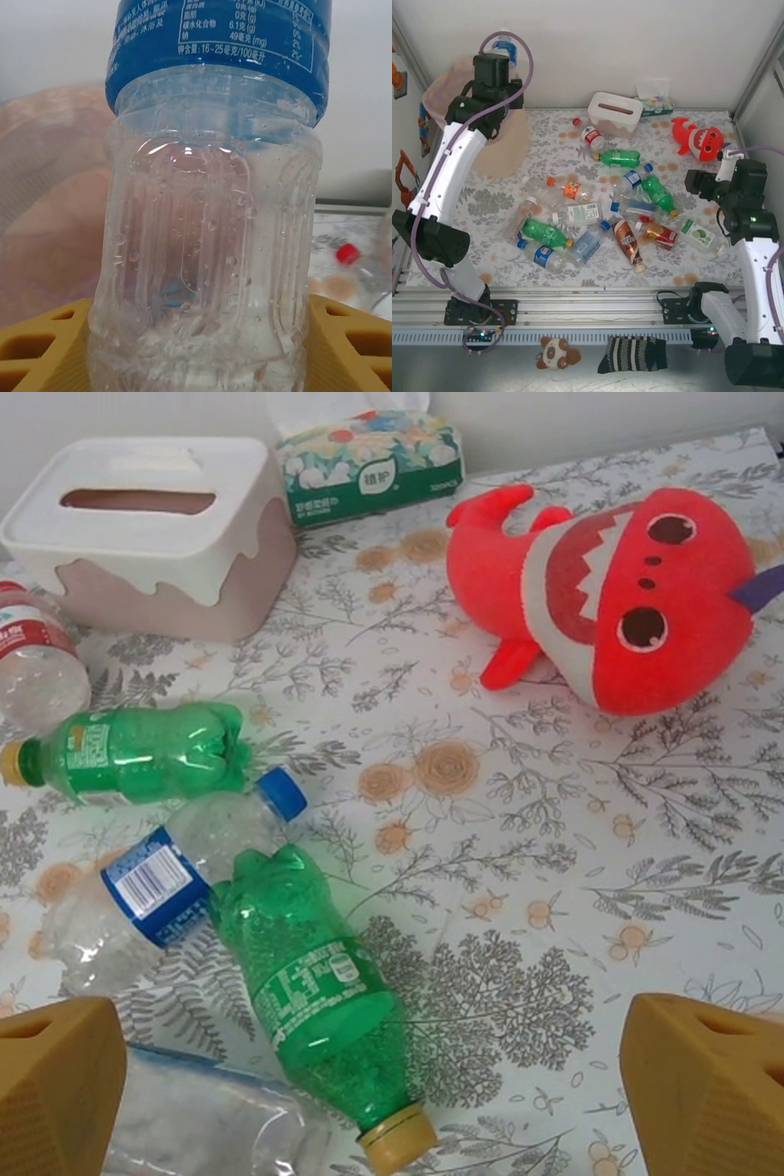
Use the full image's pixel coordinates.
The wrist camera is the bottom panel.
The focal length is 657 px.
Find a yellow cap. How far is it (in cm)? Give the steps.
Location: (399, 1141)
Edge pixels: (367, 1158), (430, 1123)
Size in pixels = √((430 − 367)² + (1158 − 1123)²) = 72 px
True size ≈ 2.9 cm
Depth = focal length × true size ÷ size in pixels = 657 × 2.9 ÷ 72 = 26.5 cm
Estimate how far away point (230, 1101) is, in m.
0.285
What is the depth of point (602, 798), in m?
0.371
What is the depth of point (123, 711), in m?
0.399
